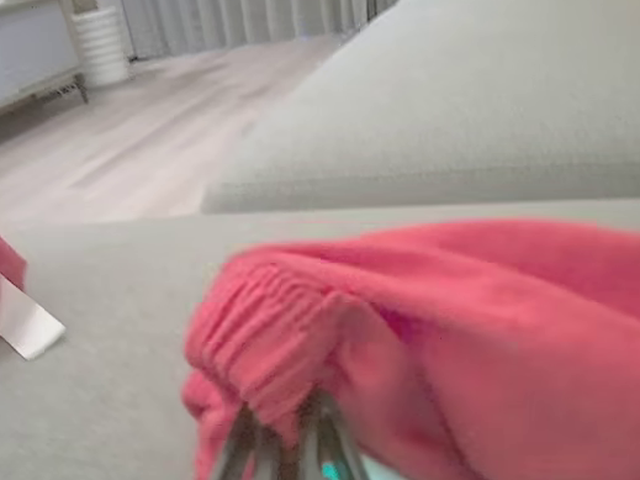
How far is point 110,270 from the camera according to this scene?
37.1cm

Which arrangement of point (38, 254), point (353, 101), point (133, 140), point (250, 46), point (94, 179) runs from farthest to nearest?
point (250, 46), point (133, 140), point (94, 179), point (353, 101), point (38, 254)

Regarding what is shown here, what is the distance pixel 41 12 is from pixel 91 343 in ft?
10.01

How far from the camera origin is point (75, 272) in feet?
1.23

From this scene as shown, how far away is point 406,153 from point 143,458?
0.44 metres

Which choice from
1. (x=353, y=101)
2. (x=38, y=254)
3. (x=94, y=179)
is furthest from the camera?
(x=94, y=179)

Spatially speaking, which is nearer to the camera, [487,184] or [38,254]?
[38,254]

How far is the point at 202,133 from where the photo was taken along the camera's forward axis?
2229mm

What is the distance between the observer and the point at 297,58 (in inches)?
126.04

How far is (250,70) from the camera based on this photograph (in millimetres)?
3188

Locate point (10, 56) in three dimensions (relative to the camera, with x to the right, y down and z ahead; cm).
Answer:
(-133.2, -78.3, 271.2)

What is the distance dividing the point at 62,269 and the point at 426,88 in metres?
0.45

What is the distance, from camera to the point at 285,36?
3.92 metres

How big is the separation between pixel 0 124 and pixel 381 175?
297.7cm

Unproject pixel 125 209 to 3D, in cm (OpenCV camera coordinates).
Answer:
(-52.9, -8.2, 166.2)

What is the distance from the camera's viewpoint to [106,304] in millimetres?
328

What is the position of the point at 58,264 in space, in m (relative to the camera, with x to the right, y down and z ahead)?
(-0.172, 0.015, 0.393)

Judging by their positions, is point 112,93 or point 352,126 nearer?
point 352,126

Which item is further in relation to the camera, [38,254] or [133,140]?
[133,140]

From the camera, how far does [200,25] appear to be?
4.03 metres

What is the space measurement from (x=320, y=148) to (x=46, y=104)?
3.13 meters

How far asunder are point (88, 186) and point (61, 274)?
161.9 cm

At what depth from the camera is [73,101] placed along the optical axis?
3.28 meters
